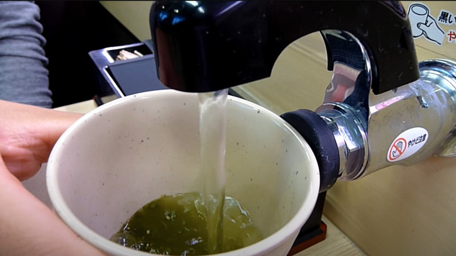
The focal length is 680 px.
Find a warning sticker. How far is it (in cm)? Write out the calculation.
Pixel: (407, 144)
Edges: (387, 159), (427, 130)
Span in pixels = √((427 - 387)² + (159 - 130)²) = 49 px
True span ≈ 2.2 cm
Depth = focal length × true span / span in pixels = 680 × 2.2 / 49 = 30.5 cm
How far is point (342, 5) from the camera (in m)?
0.257
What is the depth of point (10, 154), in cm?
34.0
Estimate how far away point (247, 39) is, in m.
0.246
